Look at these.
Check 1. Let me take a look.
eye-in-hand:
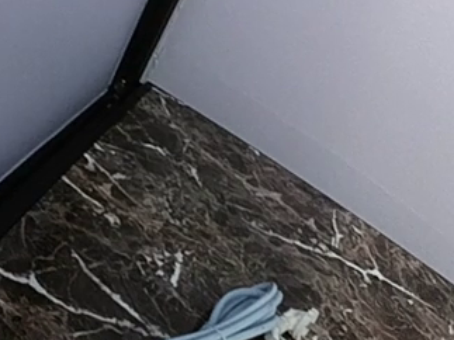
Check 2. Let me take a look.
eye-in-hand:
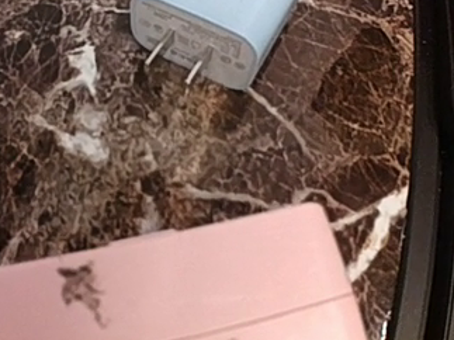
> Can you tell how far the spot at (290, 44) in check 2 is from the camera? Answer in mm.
162mm
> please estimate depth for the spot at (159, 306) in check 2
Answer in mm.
66mm
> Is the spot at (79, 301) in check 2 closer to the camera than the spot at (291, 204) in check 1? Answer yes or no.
yes
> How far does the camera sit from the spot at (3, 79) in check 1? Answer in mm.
315mm
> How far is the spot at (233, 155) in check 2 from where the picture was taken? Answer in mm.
142mm
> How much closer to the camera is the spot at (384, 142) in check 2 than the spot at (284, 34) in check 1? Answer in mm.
417mm
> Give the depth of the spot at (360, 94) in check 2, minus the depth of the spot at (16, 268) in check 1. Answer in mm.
-171mm
